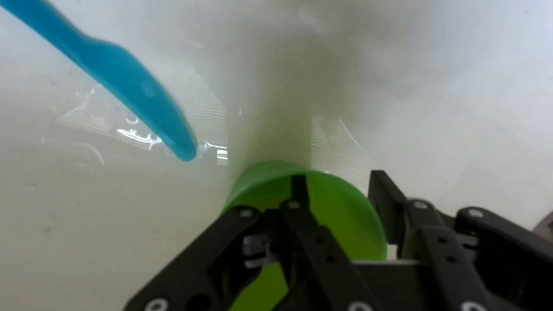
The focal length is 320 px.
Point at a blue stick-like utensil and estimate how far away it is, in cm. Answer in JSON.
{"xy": [125, 82], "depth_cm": 16.9}
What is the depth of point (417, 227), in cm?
10.6
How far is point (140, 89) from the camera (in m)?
0.17
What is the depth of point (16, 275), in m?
0.22
